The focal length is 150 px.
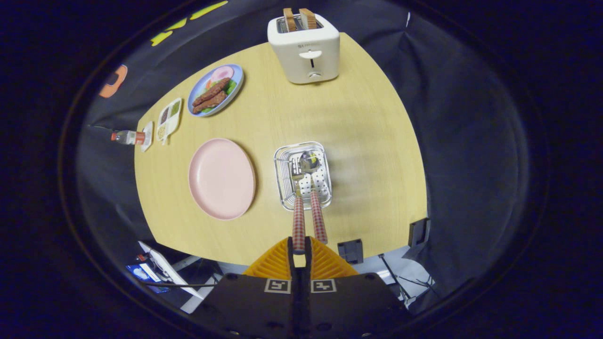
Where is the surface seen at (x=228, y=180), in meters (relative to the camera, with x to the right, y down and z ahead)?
(-0.187, 0.021, 0.332)

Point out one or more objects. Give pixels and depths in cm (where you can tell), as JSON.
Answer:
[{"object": "pink plate", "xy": [221, 179], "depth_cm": 33.4}, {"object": "fork", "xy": [298, 226], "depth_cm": 14.5}, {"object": "wire cutlery holder", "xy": [281, 188]}, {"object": "spoon", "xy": [309, 161]}, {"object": "white toaster", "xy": [304, 49]}, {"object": "wooden table", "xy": [367, 155], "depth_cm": 30.3}]

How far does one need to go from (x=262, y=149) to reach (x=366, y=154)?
9.00 inches

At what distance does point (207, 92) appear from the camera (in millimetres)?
297

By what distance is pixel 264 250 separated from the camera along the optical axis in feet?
1.05

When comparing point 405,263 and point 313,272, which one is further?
point 405,263

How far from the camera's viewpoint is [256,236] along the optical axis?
323 mm

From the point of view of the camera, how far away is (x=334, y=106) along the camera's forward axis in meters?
0.31

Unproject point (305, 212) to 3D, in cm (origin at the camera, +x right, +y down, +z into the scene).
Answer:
(-0.1, 9.3, 30.8)

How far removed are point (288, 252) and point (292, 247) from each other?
10 millimetres

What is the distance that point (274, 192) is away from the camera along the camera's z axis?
326mm

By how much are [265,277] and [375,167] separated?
0.988 feet

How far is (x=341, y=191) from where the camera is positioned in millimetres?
305

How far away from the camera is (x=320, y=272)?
7.8cm

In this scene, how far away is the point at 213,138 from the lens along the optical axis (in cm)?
30.6

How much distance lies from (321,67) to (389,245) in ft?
1.59

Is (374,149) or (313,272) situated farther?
(374,149)

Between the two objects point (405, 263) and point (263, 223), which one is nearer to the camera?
point (263, 223)
